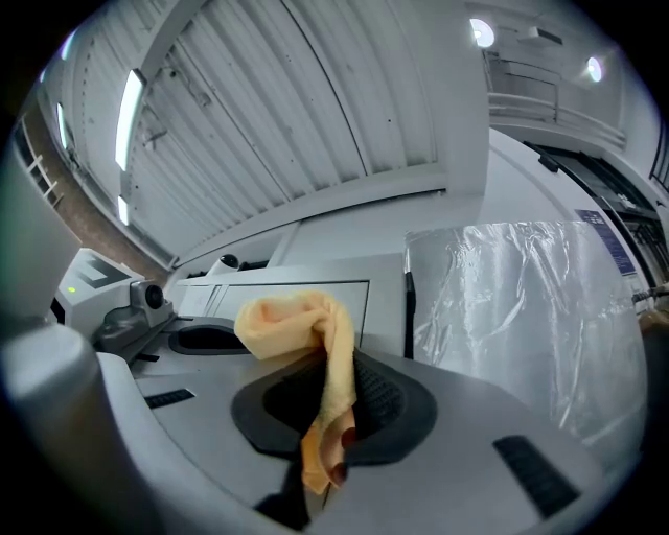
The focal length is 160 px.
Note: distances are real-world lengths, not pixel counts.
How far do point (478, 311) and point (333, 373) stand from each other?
17.8 centimetres

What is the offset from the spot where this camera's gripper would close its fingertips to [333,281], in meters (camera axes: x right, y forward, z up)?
(0.003, 0.056, 0.040)

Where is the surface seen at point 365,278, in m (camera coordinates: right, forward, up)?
(0.026, 0.148, -0.009)

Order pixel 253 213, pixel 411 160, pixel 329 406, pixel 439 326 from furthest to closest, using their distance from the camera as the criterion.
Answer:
1. pixel 253 213
2. pixel 411 160
3. pixel 439 326
4. pixel 329 406

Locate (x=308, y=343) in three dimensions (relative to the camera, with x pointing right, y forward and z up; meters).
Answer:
(-0.019, 0.101, -0.051)

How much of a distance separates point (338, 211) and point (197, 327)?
1.181 metres

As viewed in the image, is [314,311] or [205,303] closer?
[314,311]

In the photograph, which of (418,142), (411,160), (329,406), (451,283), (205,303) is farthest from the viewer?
(411,160)

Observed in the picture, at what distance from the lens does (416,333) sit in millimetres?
167

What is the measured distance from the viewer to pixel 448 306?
16.7 cm

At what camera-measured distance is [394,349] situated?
0.382ft

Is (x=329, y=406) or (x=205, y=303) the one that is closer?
(x=329, y=406)

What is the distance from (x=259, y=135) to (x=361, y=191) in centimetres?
88.0

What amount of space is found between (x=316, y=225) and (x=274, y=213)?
1.832 feet

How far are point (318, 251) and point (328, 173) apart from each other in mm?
639

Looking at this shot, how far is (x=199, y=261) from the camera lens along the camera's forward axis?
245.4cm

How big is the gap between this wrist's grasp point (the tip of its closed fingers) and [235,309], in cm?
17.5

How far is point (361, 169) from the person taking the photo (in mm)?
1043

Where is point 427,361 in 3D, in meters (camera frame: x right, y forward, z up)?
(0.097, 0.145, -0.100)

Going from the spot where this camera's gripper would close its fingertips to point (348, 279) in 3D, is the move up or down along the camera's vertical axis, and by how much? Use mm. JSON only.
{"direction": "up", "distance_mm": 42}

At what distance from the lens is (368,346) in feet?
0.364

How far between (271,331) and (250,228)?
5.918 feet

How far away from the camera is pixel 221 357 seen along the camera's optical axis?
71 mm

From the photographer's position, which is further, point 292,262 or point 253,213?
point 253,213

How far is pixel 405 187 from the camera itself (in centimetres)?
88.9

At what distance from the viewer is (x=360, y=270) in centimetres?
15.7

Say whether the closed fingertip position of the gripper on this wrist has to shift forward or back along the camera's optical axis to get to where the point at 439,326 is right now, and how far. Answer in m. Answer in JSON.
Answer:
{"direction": "forward", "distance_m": 0.053}
